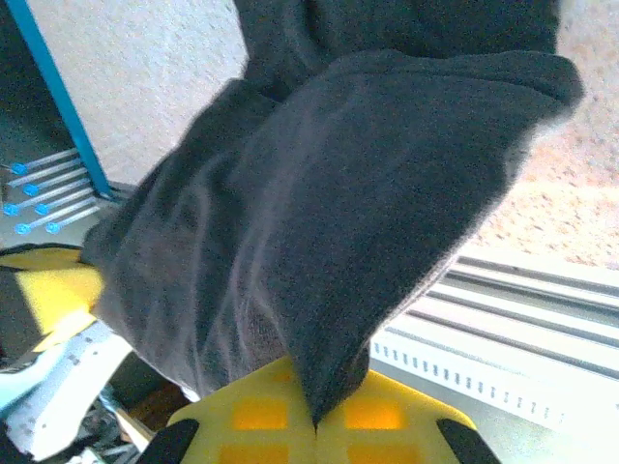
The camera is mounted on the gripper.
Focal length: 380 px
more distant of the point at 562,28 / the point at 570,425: The point at 570,425.
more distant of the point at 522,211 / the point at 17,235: The point at 17,235.
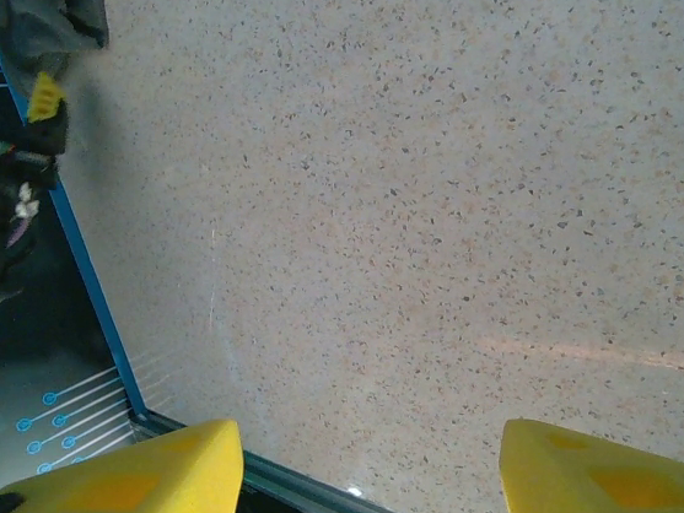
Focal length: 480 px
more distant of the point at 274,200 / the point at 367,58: The point at 274,200.
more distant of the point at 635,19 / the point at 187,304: The point at 187,304.
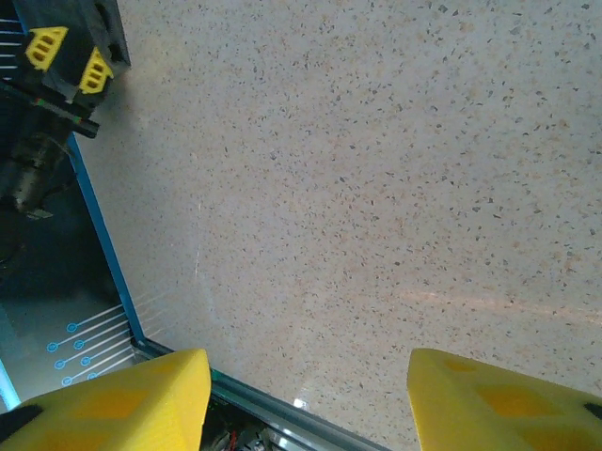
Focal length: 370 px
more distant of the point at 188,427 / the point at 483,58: The point at 483,58.
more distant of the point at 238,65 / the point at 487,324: The point at 238,65.
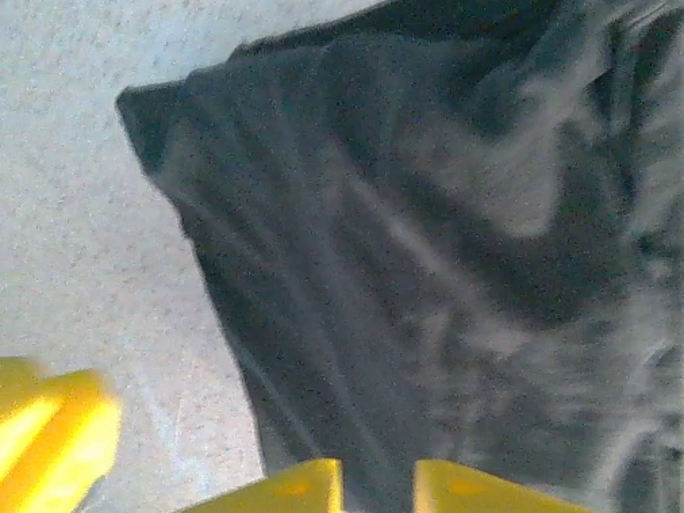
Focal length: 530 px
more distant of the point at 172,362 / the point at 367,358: The point at 172,362.
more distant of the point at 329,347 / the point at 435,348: The point at 329,347.
